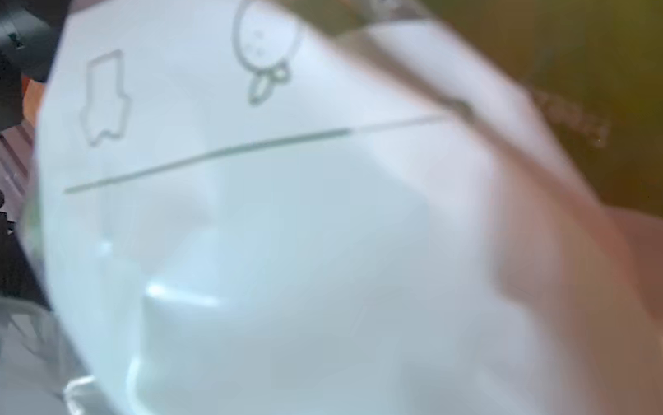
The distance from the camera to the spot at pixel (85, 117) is 8 centimetres.
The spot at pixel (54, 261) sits 8 centimetres from the camera.
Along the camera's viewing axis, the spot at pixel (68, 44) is 8 centimetres out.
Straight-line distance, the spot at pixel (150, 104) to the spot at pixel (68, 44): 2 centimetres.
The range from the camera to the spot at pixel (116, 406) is 7 centimetres.
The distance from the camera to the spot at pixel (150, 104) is 7 centimetres.
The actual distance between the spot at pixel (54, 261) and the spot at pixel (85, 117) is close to 2 centimetres.
